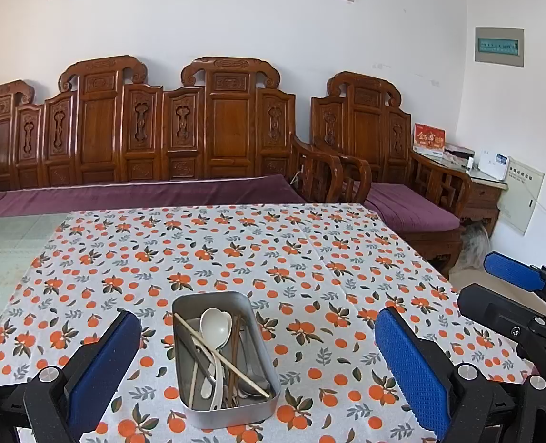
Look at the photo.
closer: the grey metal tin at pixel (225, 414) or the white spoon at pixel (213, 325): the grey metal tin
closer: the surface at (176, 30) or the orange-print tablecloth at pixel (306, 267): the orange-print tablecloth at pixel (306, 267)
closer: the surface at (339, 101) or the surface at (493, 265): the surface at (493, 265)
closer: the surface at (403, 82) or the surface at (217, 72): the surface at (217, 72)
